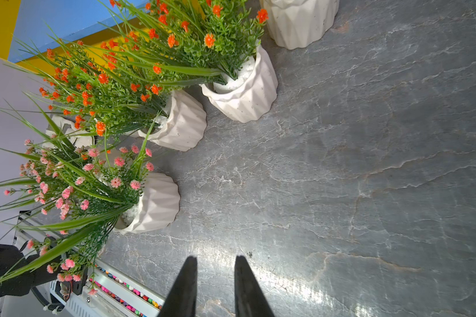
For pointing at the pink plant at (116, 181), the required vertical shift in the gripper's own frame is down.
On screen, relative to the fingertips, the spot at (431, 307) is lower.
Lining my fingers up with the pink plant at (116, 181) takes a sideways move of 4.1 inches to the left.
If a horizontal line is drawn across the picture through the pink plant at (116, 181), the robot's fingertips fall below it.
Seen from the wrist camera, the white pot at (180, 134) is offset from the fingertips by 2.0 inches to the left.
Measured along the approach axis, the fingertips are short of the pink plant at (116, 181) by 4.3 inches.
